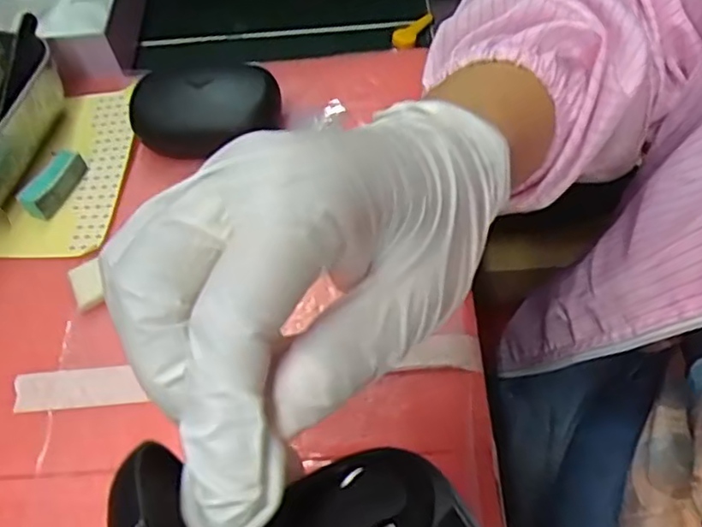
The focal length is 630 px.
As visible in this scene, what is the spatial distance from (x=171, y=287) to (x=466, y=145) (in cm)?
10.1

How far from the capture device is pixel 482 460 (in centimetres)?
27.8

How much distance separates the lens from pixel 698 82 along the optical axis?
0.27m

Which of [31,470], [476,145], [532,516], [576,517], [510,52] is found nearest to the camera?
[476,145]

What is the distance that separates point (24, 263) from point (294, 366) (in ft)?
0.83

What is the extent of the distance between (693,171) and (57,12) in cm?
39.3

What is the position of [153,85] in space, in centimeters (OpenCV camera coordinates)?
(-11.3, -10.2, 36.2)

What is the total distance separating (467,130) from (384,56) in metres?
0.24

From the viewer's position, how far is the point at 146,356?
0.14 m

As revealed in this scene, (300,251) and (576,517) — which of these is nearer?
(300,251)

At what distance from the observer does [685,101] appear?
0.28 meters

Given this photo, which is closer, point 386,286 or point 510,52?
point 386,286

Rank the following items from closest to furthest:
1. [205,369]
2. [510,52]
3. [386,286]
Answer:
[205,369]
[386,286]
[510,52]

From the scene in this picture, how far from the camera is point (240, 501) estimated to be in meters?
0.14

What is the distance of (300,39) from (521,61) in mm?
241

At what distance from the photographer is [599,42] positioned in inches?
9.59

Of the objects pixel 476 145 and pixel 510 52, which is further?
pixel 510 52

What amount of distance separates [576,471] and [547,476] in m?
0.03

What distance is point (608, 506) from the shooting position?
310 mm

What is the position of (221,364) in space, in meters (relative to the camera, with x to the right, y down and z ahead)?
(-0.027, 0.021, 0.133)

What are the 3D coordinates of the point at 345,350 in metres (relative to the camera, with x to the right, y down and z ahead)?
(-0.001, 0.021, 0.152)

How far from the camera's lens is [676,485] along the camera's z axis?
0.26 metres

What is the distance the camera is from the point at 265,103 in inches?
14.38
